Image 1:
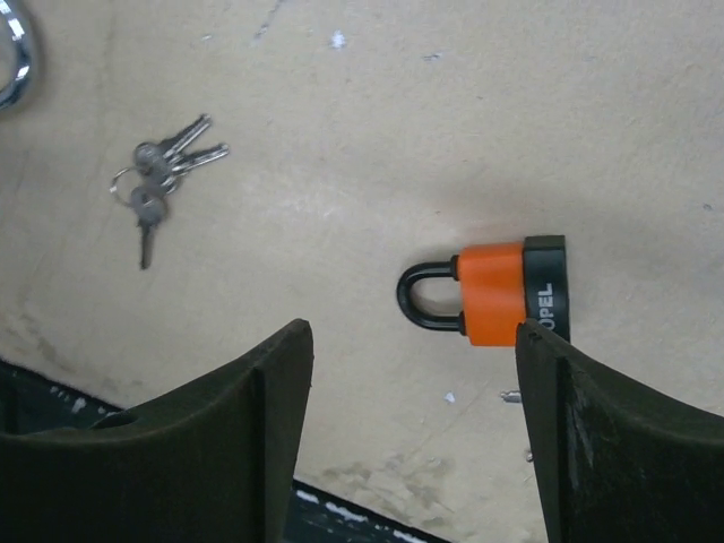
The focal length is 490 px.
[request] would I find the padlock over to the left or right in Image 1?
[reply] Right
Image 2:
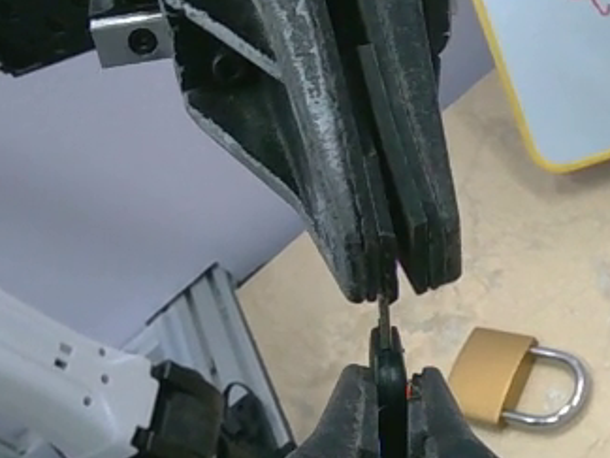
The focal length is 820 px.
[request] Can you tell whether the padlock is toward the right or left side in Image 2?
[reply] Right
